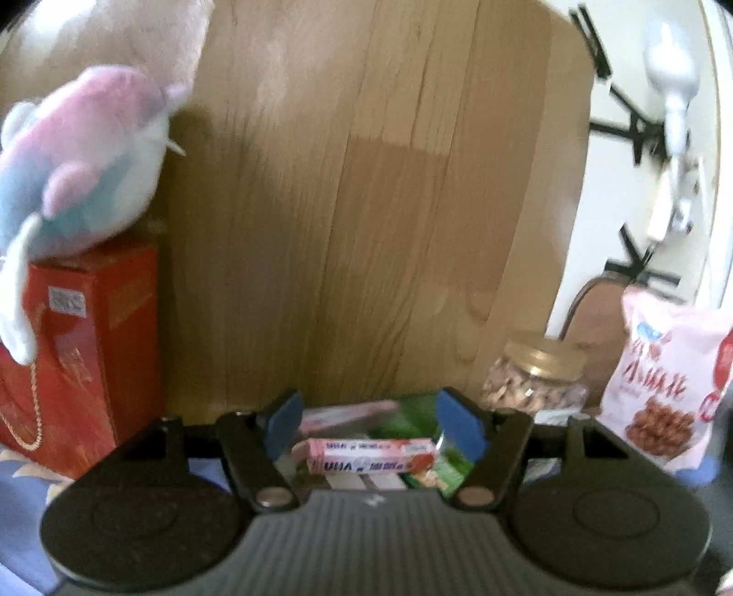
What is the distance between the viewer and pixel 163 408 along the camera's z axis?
277mm

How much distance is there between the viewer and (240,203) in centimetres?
26.2

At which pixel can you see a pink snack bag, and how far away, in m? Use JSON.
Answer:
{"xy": [664, 380], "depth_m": 0.303}

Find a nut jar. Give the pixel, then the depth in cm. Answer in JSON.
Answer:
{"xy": [536, 380], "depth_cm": 29.2}

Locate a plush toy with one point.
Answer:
(83,169)

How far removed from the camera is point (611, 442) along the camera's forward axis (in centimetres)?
7.0

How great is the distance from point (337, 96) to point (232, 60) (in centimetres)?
10.0

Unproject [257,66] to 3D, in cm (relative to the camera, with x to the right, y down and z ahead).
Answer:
(-9.8, -20.7, 21.8)

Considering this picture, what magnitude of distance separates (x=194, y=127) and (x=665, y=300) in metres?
0.555

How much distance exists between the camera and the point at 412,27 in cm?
21.8

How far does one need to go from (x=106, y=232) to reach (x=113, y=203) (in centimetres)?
2.3

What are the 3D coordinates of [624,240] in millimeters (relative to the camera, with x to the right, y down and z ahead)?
(326, -97, 351)

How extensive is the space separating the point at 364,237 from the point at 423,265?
0.201ft

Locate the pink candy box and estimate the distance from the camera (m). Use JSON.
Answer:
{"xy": [371, 455], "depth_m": 0.274}

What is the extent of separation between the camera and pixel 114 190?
0.500ft

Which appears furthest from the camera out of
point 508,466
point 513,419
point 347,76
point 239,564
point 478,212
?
point 478,212

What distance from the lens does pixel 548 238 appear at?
0.326 m

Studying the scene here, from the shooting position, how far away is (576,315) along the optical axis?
14.27 inches

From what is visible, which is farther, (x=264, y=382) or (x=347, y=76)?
(x=264, y=382)

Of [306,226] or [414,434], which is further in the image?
[414,434]

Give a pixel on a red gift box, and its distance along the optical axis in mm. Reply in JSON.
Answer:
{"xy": [87, 353], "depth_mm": 157}

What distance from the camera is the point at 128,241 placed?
21.9cm
